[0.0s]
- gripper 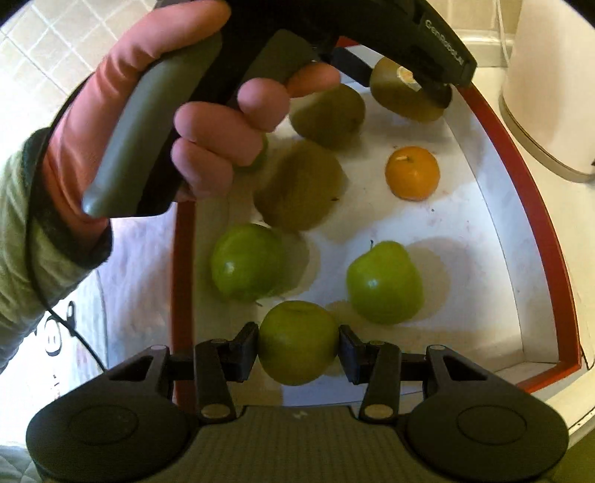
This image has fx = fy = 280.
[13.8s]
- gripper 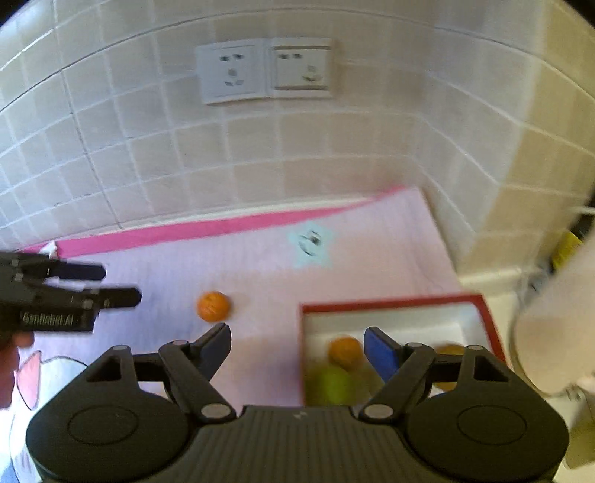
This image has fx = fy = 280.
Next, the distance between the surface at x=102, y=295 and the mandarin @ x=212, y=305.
approx 0.165 m

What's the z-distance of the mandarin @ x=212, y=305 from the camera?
Approximately 0.323 m.

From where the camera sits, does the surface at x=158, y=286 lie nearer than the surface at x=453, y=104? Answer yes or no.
no

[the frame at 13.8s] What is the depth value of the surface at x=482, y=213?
Around 0.274 m.

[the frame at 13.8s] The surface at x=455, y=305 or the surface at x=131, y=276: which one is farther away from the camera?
the surface at x=131, y=276

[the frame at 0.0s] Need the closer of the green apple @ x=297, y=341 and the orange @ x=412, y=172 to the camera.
I'd say the green apple.

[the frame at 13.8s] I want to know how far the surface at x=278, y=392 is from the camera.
Estimated at 0.281 m.

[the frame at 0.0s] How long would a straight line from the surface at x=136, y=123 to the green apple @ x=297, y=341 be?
Around 0.112 m, point to point.

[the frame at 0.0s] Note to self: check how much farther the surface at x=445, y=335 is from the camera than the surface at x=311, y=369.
Approximately 0.048 m.

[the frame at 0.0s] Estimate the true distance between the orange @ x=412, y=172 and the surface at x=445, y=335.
About 0.114 m, straight-line.

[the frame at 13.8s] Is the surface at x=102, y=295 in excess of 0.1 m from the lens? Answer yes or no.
yes

